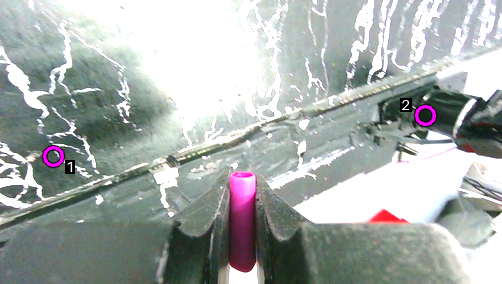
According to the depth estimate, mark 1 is 187 millimeters from the camera.
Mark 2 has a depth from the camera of 371 millimeters.
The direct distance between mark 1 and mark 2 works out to 441 millimeters.
